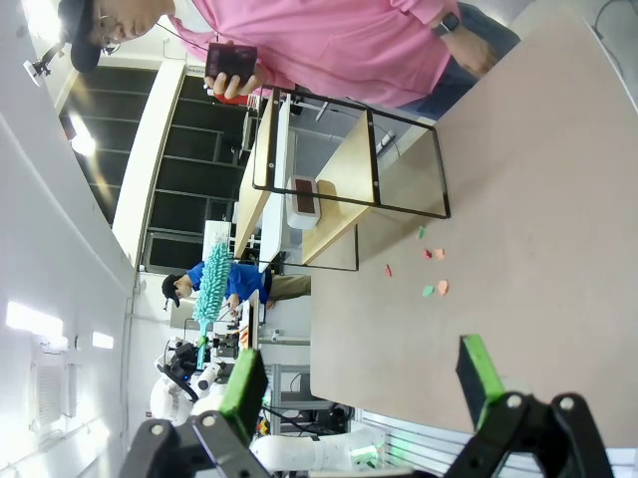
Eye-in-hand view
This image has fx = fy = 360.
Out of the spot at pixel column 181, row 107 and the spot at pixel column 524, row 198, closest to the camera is the spot at pixel column 524, row 198.
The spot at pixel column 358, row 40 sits 2.1 feet from the camera.
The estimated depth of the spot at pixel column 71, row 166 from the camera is 8.0 feet.
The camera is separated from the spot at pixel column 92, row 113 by 17.6 feet.
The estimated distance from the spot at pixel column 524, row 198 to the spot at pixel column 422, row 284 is 0.9 feet.
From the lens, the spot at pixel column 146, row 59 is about 18.4 feet away.
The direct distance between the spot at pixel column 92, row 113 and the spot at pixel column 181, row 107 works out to 5.6 feet.
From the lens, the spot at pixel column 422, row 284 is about 2.2 feet away.
